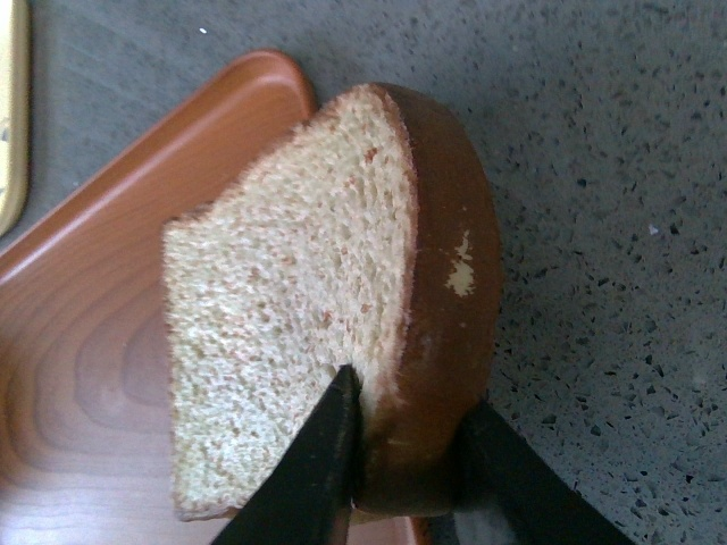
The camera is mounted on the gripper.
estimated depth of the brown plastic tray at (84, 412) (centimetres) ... 23.0
